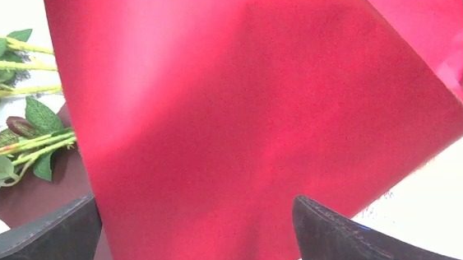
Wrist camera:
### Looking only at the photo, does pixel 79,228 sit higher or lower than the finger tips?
lower

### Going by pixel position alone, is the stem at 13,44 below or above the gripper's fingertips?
above

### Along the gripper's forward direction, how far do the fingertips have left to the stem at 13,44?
0.194 meters

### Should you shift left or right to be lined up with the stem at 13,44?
left

